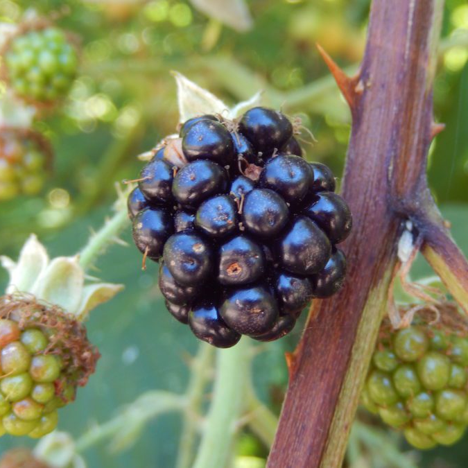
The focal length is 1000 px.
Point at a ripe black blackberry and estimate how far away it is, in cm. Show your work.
Pixel: (239, 226)
Edge pixels: (206, 116), (273, 338)
Size in the image = sqrt((273 - 206)^2 + (338 - 116)^2) = 232 px
True size ≈ 2.0 cm
Depth = focal length * true size / size in the image = 1000 * 2.0 / 232 = 8.6 cm
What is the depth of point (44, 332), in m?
0.10
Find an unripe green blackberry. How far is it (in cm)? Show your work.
Pixel: (426, 384)
Edge pixels: (381, 335), (465, 428)
Size in the image = sqrt((465 - 381)^2 + (428 - 335)^2) = 125 px
True size ≈ 1.3 cm
Depth = focal length * true size / size in the image = 1000 * 1.3 / 125 = 10.4 cm
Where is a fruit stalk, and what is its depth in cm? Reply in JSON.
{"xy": [104, 237], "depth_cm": 10.5}
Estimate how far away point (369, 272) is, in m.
0.09
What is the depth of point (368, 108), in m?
0.09
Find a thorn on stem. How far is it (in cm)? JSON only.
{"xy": [342, 80], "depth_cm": 9.3}
